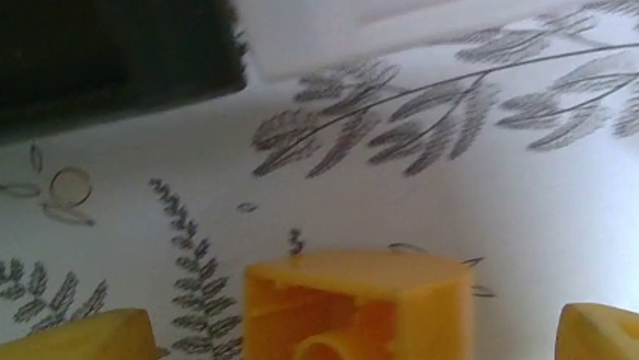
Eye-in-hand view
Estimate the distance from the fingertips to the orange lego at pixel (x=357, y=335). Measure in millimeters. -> 11mm
